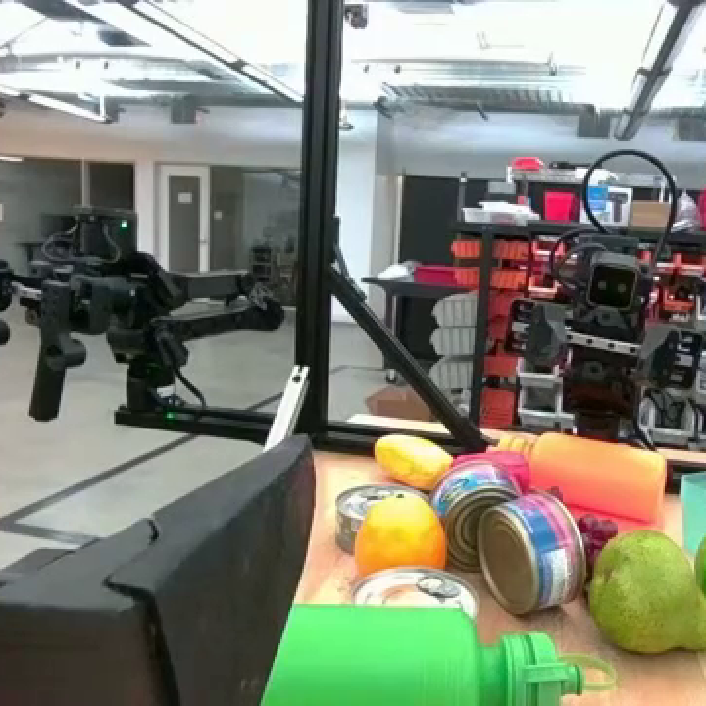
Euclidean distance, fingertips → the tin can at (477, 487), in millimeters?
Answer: 424 millimeters
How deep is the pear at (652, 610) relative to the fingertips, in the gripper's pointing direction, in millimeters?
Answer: 228 millimeters
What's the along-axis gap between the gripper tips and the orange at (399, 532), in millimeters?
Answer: 297 millimeters
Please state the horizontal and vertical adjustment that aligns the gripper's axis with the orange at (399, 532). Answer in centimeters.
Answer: Left by 4.7 centimeters, down by 23.2 centimeters
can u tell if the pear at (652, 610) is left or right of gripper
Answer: Right
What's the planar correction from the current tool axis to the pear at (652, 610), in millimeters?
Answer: Right by 121 millimeters, down by 242 millimeters
